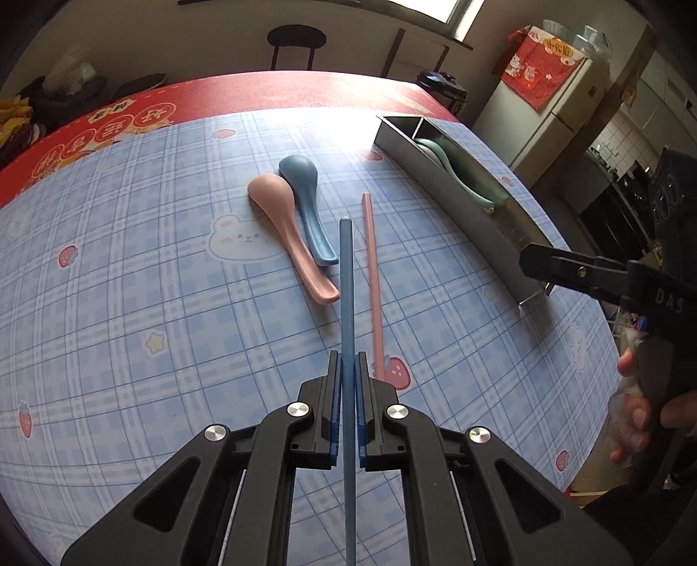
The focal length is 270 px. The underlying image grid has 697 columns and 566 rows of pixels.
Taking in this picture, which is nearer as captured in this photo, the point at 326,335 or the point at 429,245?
the point at 326,335

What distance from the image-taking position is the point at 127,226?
17.2 cm

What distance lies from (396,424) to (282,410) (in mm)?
35

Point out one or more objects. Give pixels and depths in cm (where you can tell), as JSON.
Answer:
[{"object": "blue chopstick", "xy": [346, 279]}, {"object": "pink chopstick", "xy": [373, 279], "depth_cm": 20.8}, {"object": "steel tray", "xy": [461, 217], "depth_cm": 25.9}, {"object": "blue spoon", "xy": [307, 204], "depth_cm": 21.7}, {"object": "pink spoon", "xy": [288, 234], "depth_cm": 19.8}]

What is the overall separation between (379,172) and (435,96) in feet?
3.52

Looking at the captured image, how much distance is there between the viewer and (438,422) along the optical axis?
16.6cm

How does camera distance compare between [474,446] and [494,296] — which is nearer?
[474,446]

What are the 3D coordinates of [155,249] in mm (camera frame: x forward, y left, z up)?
(171, 150, 32)

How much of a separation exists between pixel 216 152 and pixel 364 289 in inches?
8.54

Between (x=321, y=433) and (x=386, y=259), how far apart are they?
0.554ft

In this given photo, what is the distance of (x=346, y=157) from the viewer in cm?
27.8

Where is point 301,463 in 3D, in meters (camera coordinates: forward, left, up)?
(0.065, 0.013, -0.050)

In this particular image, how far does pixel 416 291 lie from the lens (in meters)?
0.21

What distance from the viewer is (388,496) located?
0.13 metres

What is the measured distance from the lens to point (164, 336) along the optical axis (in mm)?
146

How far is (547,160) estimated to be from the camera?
129.1 cm

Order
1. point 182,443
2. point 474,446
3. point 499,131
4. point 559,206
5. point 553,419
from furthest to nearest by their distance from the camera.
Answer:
1. point 559,206
2. point 499,131
3. point 553,419
4. point 182,443
5. point 474,446

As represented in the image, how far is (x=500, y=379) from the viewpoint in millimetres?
194
